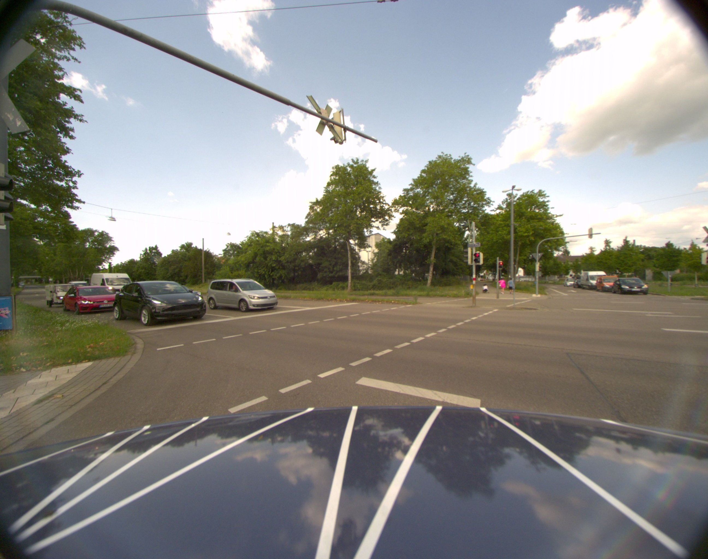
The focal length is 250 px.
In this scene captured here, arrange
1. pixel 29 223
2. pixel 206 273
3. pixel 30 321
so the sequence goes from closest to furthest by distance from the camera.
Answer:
1. pixel 30 321
2. pixel 29 223
3. pixel 206 273

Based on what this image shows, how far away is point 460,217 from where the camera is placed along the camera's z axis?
2444cm

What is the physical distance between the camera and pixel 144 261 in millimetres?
75928

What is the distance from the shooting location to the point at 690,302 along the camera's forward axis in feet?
51.1

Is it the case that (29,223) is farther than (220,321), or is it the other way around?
(29,223)

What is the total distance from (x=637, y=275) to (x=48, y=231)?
114m

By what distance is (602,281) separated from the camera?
29.0 metres

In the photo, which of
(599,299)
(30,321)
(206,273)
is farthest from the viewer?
(206,273)

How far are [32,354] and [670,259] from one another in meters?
67.8

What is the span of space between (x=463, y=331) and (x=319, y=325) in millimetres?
4805

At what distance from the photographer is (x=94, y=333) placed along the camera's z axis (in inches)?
278

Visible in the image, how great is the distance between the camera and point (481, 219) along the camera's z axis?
2549 centimetres

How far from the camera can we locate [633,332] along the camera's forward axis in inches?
280

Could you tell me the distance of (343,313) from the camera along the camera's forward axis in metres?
11.6

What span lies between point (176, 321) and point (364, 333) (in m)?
6.87

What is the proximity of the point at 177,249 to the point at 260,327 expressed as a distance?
71.1 m

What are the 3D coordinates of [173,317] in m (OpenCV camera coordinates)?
(-6.52, 1.27, 8.92)

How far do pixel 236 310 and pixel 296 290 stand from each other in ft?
69.4

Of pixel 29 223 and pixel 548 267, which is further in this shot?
pixel 548 267

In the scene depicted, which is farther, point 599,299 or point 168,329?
point 599,299

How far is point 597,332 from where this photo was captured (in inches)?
280

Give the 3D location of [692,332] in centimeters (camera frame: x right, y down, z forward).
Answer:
(945, 142, 697)

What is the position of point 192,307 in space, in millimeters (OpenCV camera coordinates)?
(-6151, 952, 9403)
